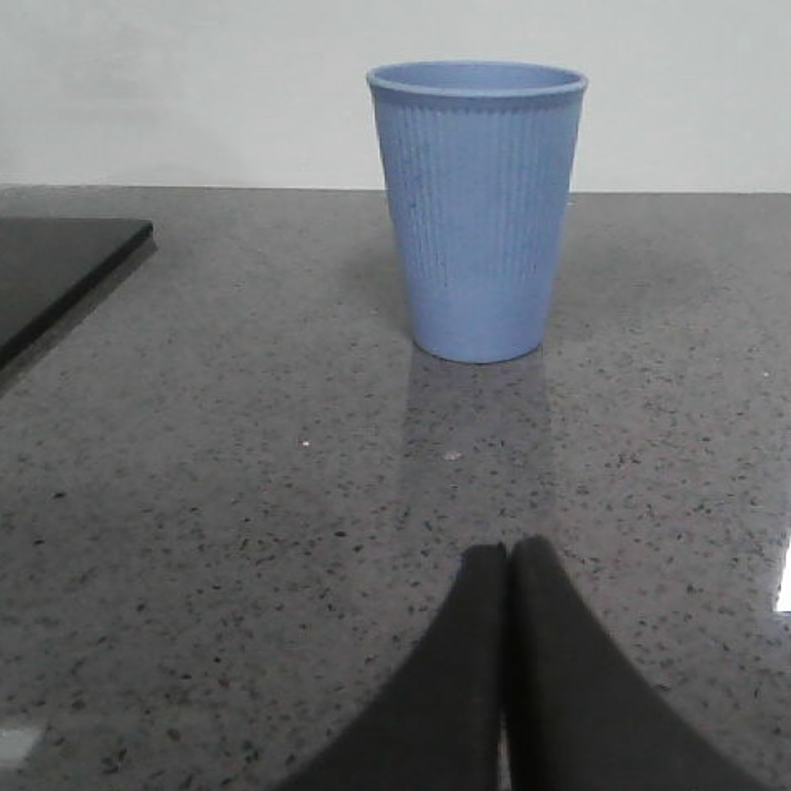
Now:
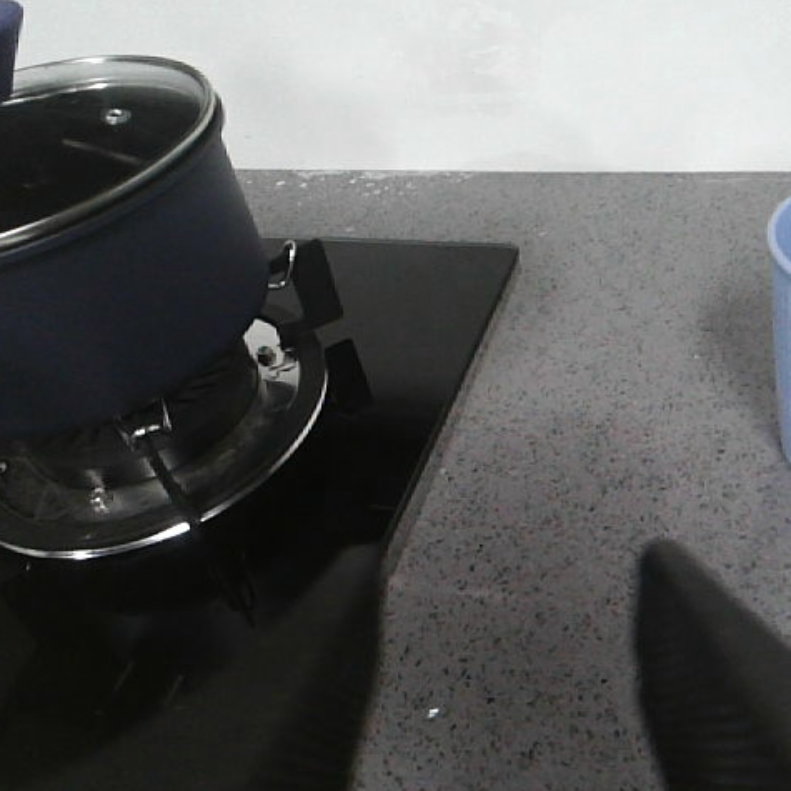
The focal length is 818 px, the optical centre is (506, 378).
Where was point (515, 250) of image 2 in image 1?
[147, 223]
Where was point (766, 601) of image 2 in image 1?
[388, 434]
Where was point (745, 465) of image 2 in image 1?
[376, 351]
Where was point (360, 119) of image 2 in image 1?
out of view
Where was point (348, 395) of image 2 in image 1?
out of view
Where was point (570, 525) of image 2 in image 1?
[175, 402]
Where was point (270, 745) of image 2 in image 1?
on the gripper
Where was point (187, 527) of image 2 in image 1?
out of view
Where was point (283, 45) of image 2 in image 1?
out of view
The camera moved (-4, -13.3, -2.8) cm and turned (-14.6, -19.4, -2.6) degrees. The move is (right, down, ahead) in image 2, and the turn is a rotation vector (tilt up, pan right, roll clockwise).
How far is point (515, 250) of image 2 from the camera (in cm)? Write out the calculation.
Same point in image 1: (147, 223)
Lens distortion: small
Corrected for the turn = (147, 223) rotated by (14.6, 19.4, 2.6) degrees = (442, 3)
Parallax in y = 3 - 250 = -247 px
Pixels from centre = 3 - 378 = -375 px
Depth = (focal length * move down - pixels from centre * move ahead) / parallax = (818 * (-13.3) - (-375) * (-2.8)) / (-247) = (-10879.4 - 1050) / (-247) = -11929.4 / (-247) = 48.3 cm
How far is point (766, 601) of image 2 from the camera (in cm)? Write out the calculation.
Same point in image 1: (388, 434)
Lens distortion: small
Corrected for the turn = (388, 434) rotated by (14.6, 19.4, 2.6) degrees = (672, 222)
Parallax in y = 222 - 601 = -379 px
Pixels from centre = 222 - 378 = -156 px
Depth = (focal length * move down - pixels from centre * move ahead) / parallax = (818 * (-13.3) - (-156) * (-2.8)) / (-379) = (-10879.4 - 436.8) / (-379) = -11316.2 / (-379) = 29.9 cm
